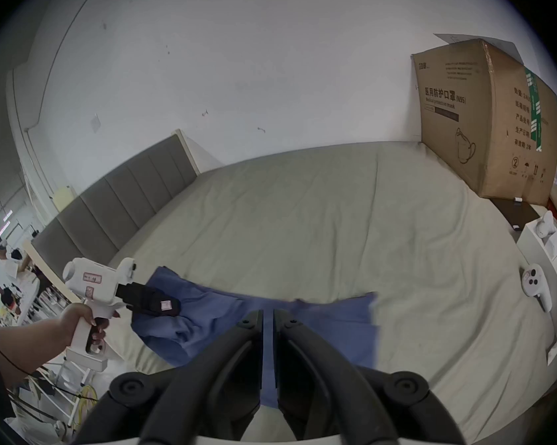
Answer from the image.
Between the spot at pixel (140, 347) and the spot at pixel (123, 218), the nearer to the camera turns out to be the spot at pixel (140, 347).
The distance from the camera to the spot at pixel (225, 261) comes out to 44.2 centimetres.
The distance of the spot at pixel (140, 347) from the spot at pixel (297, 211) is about 53.8 centimetres.
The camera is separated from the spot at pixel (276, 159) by 99.3 centimetres.
